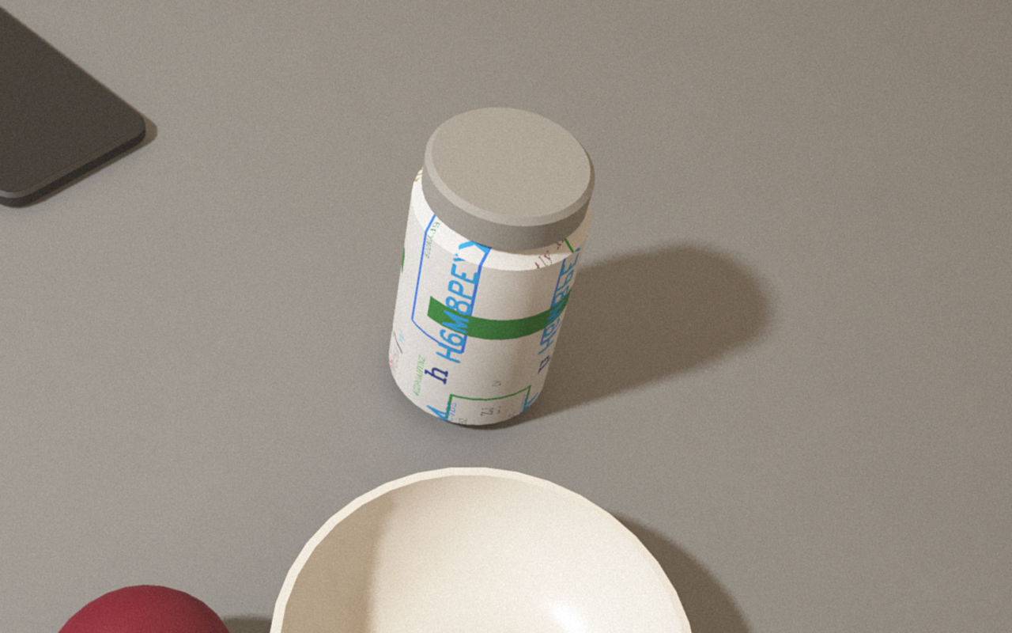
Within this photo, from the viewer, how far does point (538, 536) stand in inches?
17.12

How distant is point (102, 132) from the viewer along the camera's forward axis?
0.549m

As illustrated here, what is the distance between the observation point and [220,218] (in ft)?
1.766

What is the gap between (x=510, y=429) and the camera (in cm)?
49.0

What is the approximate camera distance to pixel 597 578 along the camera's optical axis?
1.407 feet

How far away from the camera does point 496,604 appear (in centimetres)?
43.5

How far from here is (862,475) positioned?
0.503m

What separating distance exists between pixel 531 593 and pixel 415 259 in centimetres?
12.0

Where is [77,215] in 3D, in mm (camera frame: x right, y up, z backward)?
(-176, 41, -527)

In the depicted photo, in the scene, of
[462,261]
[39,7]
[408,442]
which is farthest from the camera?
[39,7]

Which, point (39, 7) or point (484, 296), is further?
point (39, 7)

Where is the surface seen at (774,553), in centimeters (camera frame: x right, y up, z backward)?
(9.9, -8.7, -47.2)

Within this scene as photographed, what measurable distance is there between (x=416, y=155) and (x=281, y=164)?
0.061 m

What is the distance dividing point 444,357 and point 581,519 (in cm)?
7.6

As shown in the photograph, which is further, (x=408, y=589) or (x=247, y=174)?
(x=247, y=174)

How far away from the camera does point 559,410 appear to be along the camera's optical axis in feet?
1.641

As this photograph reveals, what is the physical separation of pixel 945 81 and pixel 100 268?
0.447 m

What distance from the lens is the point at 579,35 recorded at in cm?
66.3

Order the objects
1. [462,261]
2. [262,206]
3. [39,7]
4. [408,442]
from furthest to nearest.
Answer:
[39,7]
[262,206]
[408,442]
[462,261]

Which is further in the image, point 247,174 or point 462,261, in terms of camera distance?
point 247,174

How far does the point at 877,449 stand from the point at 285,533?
23.6 cm

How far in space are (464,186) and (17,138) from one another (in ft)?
0.762

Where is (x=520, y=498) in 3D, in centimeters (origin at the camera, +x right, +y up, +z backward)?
(0.5, -6.1, -43.1)
